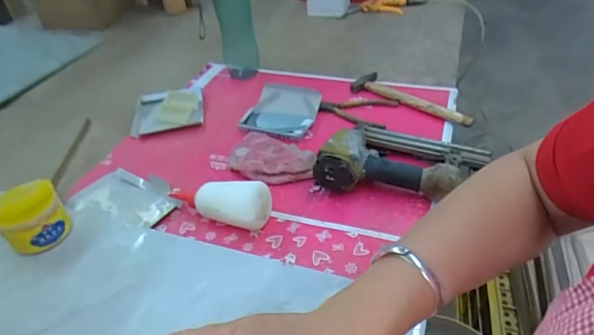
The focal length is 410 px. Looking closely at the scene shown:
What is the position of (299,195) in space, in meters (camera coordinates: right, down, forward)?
(0.004, 0.042, 0.610)

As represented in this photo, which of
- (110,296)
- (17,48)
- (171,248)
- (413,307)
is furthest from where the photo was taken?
(17,48)

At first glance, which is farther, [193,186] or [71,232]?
[193,186]

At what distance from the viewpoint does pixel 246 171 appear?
2.118ft

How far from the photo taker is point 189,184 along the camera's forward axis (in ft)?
2.22

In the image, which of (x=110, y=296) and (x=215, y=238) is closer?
(x=110, y=296)

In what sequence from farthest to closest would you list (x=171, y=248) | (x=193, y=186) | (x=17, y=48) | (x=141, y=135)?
(x=17, y=48)
(x=141, y=135)
(x=193, y=186)
(x=171, y=248)

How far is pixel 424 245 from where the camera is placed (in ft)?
1.07

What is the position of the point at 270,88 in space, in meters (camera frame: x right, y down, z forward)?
(-0.051, -0.154, 0.797)

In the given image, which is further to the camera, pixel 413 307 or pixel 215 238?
pixel 215 238

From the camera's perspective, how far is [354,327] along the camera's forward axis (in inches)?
11.01

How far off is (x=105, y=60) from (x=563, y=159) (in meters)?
0.98

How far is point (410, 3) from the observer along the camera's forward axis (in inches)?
47.91

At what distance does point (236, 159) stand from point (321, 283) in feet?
0.89

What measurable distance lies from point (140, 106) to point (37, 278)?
1.377ft

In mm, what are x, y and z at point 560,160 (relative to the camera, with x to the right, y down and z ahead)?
(186, -5, 289)

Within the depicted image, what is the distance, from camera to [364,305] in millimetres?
292

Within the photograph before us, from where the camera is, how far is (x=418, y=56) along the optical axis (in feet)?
3.13

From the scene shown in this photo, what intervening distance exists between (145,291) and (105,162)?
329 millimetres

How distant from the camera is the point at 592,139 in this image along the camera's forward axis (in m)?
0.27

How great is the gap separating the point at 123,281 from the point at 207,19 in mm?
1022

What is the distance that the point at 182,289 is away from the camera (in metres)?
0.48

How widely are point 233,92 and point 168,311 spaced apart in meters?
0.53
